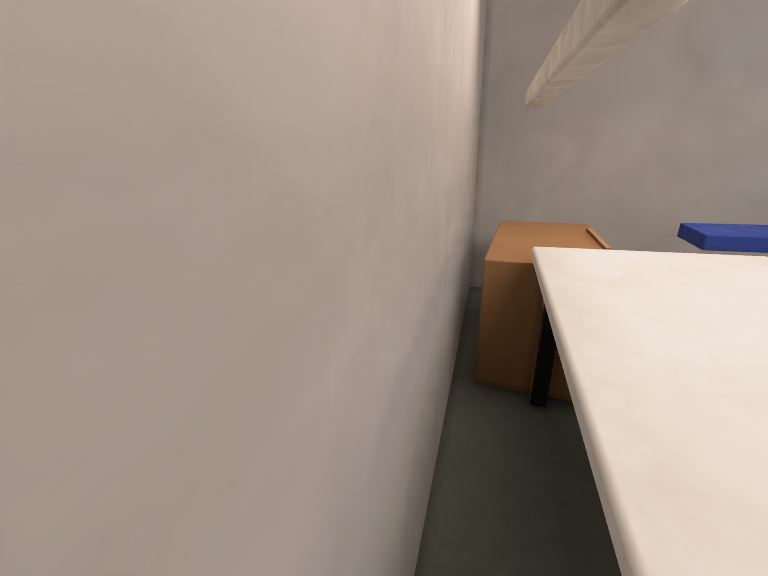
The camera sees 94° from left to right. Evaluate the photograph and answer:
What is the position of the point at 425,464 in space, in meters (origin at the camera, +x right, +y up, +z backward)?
(0.123, -0.524, -1.071)

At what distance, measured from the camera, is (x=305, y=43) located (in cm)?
24.6

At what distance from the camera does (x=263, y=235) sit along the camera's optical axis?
21.7 centimetres

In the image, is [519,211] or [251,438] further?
[519,211]

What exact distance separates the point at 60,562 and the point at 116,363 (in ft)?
0.218

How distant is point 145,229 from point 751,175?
321.2 centimetres

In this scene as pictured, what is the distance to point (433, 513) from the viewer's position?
118.4 centimetres

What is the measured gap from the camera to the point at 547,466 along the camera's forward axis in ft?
4.392

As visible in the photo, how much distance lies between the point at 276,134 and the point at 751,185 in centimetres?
314.1

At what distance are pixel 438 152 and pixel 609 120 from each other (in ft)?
6.941

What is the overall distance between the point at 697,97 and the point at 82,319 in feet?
10.041

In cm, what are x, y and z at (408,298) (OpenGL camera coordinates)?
(4.4, -1.9, -64.4)

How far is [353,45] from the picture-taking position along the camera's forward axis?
324 mm

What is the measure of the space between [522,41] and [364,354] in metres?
2.647

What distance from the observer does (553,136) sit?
2.434 m

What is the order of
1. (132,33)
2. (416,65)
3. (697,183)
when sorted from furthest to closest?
(697,183) → (416,65) → (132,33)

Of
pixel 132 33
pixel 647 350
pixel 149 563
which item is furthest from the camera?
pixel 647 350

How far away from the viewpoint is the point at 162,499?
16.0 centimetres

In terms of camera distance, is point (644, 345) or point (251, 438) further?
point (644, 345)

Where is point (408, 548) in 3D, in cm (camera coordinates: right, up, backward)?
(5.9, -63.3, -87.5)

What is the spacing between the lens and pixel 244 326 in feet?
0.677

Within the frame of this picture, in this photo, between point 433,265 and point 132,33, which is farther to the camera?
point 433,265

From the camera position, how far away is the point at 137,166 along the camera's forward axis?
13.7cm
